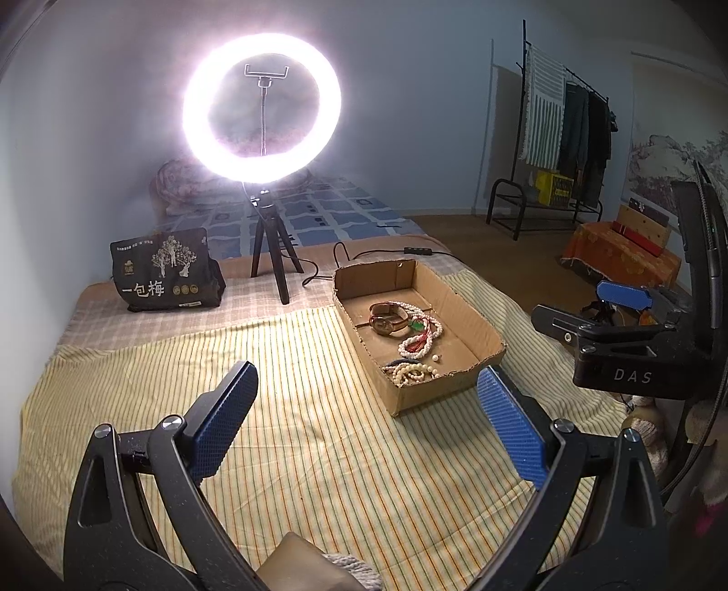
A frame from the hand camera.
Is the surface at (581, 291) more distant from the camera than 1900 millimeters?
No
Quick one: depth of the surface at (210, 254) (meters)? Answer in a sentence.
From the viewpoint of this photo, the surface at (210, 254) is 0.67 meters away.
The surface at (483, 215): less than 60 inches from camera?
No
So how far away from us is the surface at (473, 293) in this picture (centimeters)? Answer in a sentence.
From where the picture was taken, the surface at (473, 293) is about 53 centimeters away.
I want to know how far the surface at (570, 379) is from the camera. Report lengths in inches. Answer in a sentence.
The range from the camera to the surface at (570, 379) is 14 inches.
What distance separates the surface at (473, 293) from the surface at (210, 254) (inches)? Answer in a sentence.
The direct distance between the surface at (473, 293) and the surface at (210, 254) works out to 26 inches.
